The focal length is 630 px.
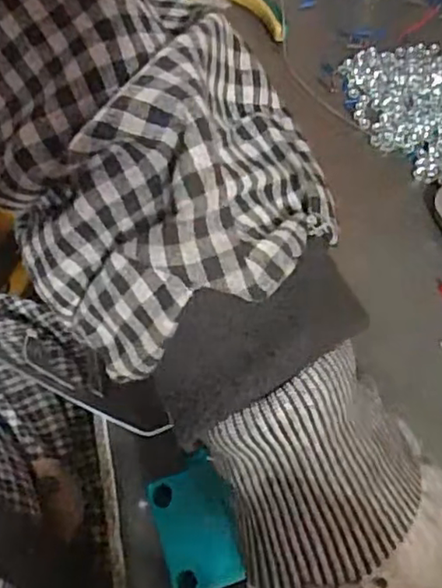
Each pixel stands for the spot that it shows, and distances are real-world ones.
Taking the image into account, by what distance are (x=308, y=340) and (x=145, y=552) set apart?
14.6 cm

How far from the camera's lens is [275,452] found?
6.42 inches

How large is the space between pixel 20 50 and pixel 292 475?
13.8 centimetres

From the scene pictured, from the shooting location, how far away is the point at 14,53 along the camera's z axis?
0.18 metres

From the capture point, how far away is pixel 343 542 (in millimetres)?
163

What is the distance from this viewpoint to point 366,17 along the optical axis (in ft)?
1.37

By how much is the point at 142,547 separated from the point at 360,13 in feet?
1.17

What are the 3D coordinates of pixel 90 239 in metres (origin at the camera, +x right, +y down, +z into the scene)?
(-0.037, -0.016, 0.182)

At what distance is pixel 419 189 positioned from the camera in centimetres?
34.3

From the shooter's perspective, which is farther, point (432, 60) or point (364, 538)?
point (432, 60)

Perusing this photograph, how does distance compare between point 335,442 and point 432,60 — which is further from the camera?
point 432,60

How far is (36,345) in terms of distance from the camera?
0.48m

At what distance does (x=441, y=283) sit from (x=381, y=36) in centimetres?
19.2

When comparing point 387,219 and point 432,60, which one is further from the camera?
point 432,60

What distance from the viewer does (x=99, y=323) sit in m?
0.19

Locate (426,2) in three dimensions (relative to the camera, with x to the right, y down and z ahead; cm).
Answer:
(14.3, -20.3, 41.8)

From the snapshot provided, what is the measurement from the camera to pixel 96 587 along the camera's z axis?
397 millimetres

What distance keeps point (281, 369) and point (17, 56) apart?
114 millimetres

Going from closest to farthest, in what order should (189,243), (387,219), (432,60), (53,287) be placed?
(189,243)
(53,287)
(387,219)
(432,60)

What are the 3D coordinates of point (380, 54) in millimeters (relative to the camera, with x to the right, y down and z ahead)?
(103, -154, 390)

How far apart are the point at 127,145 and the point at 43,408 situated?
311mm

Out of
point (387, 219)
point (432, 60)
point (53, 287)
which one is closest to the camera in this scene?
point (53, 287)

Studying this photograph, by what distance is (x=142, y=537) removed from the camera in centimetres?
26.8
